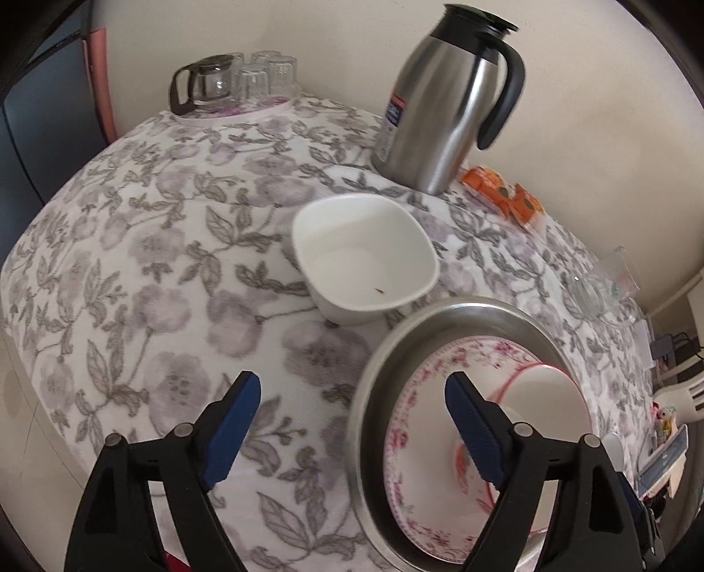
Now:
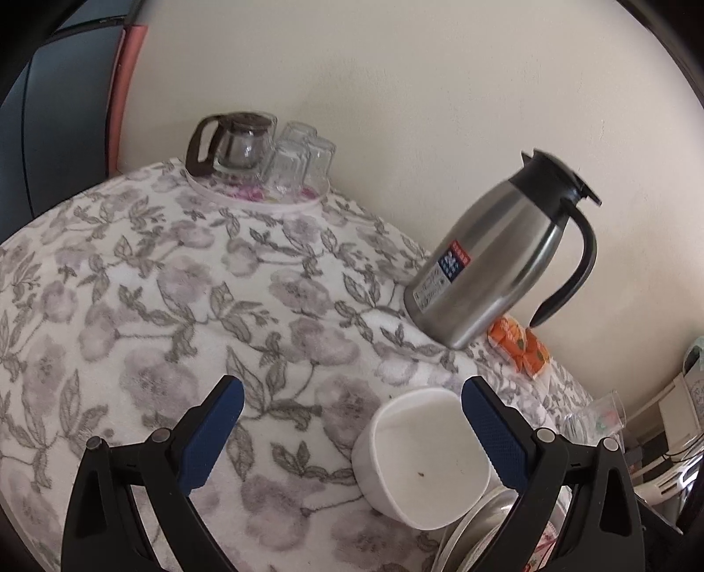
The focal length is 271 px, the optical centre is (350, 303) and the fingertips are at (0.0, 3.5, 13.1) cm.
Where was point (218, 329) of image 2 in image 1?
[201, 199]
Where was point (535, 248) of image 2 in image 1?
[467, 82]
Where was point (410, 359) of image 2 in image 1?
[368, 194]
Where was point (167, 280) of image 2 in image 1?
[163, 180]
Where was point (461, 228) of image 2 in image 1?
[399, 84]
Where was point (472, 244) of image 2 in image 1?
[410, 93]
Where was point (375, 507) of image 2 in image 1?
[329, 317]
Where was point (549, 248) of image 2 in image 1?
[483, 80]
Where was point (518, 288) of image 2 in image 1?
[466, 121]
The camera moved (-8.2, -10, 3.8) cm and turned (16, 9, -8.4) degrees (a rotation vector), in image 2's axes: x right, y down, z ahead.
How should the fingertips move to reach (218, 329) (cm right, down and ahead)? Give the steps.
Match in image 1: (201, 199)
Lens distortion: too large to triangulate
Estimated depth ≈ 22.6 cm
Right of the camera ≈ -12.1 cm
Down from the camera ≈ 2.4 cm
Offset = (right, down, depth) - fingertips = (-12.1, 2.4, 22.6) - (0.0, 3.5, 13.1) = (-12.1, -1.1, 9.5) cm
Would the fingertips close on that exact spot? no
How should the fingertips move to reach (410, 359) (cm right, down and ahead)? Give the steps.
Match in image 1: (368, 194)
Lens distortion: too large to triangulate
Estimated depth ≈ 28.8 cm
Right of the camera ≈ 6.5 cm
Down from the camera ≈ 6.2 cm
Offset = (right, down, depth) - fingertips = (6.5, 6.2, 28.8) - (0.0, 3.5, 13.1) = (6.5, 2.7, 15.7) cm
Would the fingertips close on that exact spot? no
